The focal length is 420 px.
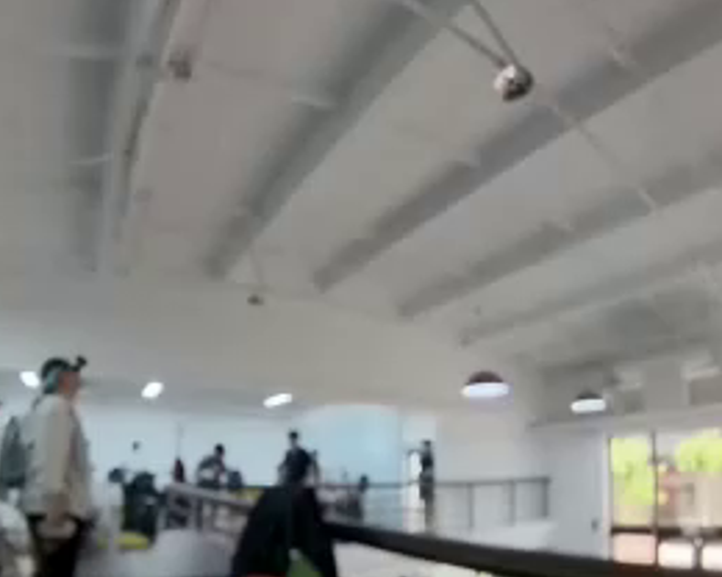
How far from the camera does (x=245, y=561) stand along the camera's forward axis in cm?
119.1

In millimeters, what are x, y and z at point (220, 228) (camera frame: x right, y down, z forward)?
(-1391, -649, 4192)

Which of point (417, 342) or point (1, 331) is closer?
point (1, 331)

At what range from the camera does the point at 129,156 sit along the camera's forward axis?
111.36 inches

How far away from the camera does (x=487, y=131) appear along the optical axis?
135.16 inches

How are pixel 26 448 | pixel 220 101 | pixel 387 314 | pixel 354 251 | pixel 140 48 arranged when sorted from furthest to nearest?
pixel 387 314 > pixel 354 251 > pixel 220 101 > pixel 140 48 > pixel 26 448

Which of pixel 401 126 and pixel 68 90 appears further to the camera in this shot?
pixel 401 126

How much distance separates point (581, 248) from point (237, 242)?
3550 mm

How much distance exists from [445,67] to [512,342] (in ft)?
13.882

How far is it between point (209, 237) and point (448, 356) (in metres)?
3.659

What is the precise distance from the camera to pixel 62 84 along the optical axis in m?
2.355

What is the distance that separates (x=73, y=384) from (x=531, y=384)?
248.53 inches

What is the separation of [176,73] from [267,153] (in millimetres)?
1142

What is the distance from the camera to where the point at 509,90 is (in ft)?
6.519

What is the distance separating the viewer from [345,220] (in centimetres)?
441.7

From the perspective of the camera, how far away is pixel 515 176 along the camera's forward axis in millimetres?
3748

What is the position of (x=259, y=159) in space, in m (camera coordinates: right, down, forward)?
(-0.792, -1.084, 3.455)

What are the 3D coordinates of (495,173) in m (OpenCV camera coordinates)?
(1.103, -0.957, 3.590)

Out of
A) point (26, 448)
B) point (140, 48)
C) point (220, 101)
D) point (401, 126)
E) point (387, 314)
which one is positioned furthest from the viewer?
point (387, 314)

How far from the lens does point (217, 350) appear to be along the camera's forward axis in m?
4.567

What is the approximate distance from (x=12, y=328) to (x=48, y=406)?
3.004 meters

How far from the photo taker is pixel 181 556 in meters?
1.566

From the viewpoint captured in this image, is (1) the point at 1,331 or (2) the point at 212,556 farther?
(1) the point at 1,331
